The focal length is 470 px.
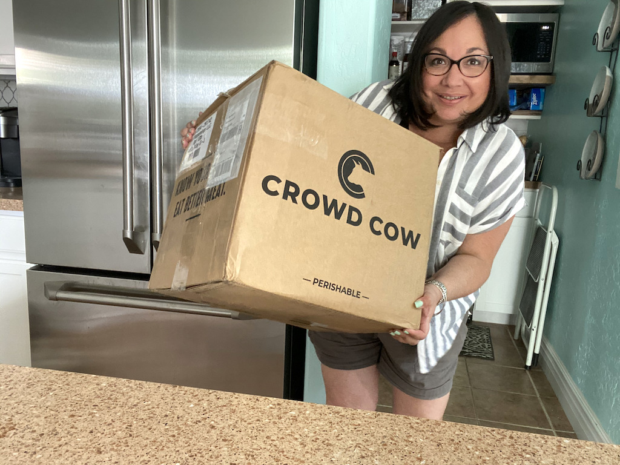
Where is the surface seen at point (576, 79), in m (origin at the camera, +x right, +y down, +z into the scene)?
(1.45, -0.83, 2.54)

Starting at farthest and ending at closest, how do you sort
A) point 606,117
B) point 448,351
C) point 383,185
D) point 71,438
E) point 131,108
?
point 606,117 > point 131,108 > point 448,351 > point 383,185 > point 71,438

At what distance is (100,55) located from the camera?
4.43 ft

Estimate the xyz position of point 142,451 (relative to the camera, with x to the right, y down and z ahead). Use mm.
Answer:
(-144, 189, 404)

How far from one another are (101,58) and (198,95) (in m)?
0.31

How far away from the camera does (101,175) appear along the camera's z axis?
1.41m

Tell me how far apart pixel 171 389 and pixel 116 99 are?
110cm

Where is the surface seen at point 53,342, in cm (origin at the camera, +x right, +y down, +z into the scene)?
(-84, 36, 154)

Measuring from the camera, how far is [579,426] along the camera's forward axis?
193 cm

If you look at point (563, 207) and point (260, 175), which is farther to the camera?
point (563, 207)

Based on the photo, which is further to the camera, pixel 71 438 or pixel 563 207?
pixel 563 207

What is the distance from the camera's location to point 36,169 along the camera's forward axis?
1446mm

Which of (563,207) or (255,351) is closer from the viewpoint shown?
(255,351)

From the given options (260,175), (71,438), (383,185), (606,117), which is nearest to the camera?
(71,438)

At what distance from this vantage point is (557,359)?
7.69 ft

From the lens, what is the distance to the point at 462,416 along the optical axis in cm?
206

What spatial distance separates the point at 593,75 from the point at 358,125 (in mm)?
2186

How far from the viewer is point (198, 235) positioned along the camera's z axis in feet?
1.99

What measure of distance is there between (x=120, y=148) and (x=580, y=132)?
223 cm

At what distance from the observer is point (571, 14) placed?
277 centimetres

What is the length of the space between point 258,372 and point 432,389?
604 millimetres

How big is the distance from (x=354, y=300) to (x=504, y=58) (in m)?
0.62

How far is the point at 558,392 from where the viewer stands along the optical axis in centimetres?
226
